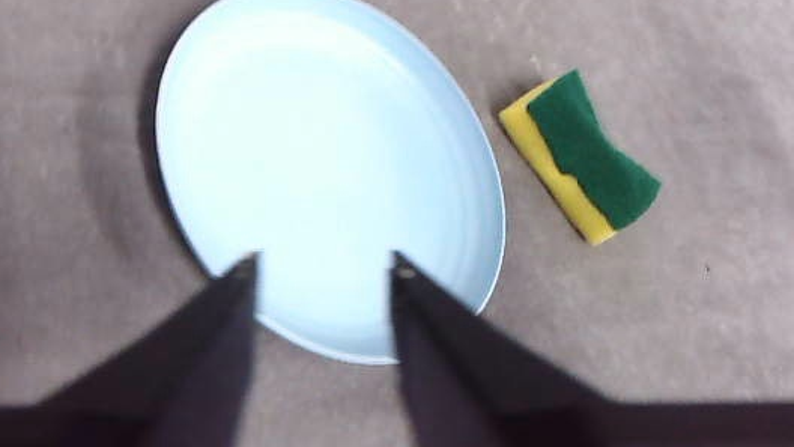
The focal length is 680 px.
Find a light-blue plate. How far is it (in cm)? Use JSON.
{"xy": [321, 143], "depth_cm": 36.2}
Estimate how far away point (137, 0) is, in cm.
34.8
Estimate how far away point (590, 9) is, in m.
0.596
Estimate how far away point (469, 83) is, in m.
0.464
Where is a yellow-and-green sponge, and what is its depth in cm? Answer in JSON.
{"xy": [602, 188], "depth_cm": 43.7}
